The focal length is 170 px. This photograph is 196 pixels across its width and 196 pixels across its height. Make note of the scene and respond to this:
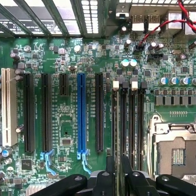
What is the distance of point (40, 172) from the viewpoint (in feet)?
0.650

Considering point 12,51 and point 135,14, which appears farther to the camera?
point 12,51

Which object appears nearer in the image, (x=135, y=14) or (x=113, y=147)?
(x=135, y=14)

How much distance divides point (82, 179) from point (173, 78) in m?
0.149

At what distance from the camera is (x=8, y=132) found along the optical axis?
0.184 meters

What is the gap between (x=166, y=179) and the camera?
0.326 feet

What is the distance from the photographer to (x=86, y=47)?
196 millimetres

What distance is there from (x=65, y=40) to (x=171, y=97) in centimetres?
14.2

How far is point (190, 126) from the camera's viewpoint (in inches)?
7.59

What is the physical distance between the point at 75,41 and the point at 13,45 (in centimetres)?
7.2

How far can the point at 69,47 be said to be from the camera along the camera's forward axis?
0.196 m

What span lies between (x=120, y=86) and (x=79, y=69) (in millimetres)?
54

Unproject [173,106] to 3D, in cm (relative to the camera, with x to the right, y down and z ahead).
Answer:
(9.2, 1.0, 19.5)

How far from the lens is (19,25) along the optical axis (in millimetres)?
170

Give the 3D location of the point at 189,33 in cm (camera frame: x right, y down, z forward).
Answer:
(9.5, -6.7, 16.5)

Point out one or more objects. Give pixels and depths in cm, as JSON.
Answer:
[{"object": "white end clips", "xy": [116, 85], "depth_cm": 17.8}, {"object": "empty processor socket", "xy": [179, 152], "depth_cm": 19.4}]

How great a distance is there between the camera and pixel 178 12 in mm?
166
